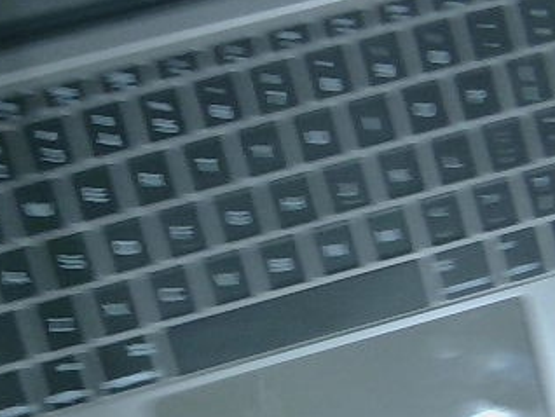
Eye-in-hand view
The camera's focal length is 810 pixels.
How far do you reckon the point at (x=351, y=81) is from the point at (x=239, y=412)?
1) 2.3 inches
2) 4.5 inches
2

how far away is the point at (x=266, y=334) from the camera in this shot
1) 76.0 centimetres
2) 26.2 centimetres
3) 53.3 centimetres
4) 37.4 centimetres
2

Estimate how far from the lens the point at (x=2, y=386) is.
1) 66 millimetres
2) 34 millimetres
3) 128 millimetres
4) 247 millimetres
4

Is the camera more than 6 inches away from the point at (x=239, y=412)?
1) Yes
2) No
1

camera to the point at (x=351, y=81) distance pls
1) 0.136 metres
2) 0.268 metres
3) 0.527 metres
2

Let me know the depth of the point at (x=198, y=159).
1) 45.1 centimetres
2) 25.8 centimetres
2

